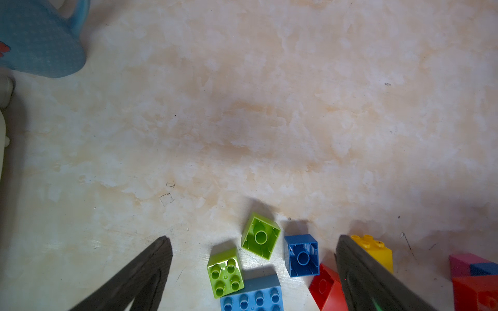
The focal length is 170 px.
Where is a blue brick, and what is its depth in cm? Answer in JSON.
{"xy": [260, 297], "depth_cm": 17.4}
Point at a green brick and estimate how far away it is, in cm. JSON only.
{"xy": [223, 264], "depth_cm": 17.7}
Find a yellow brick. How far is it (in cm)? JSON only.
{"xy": [374, 247], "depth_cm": 18.4}
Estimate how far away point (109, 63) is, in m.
0.200
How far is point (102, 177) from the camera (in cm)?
19.1
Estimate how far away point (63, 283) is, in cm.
18.2
